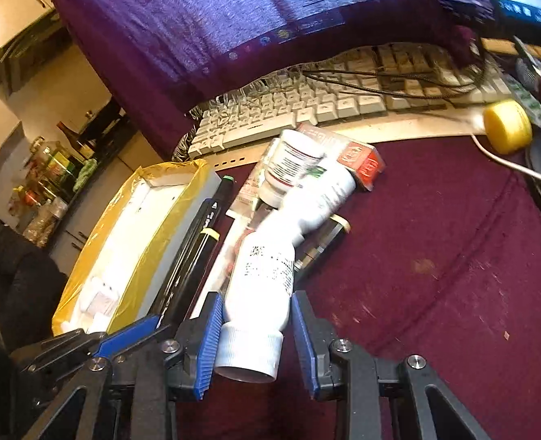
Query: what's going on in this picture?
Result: a robot gripper is reaching over a dark red cloth at a white bottle, with markers, a keyboard and a yellow-edged container around it.
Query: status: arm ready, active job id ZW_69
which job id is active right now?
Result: the active job id is ZW_69.
Query: Find the depth of the ribbed cap seen at [249, 353]. Measure in m. No need to be exact.
Result: 0.09
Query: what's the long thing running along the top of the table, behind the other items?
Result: a computer keyboard
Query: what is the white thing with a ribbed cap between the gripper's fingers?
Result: it's a white plastic bottle.
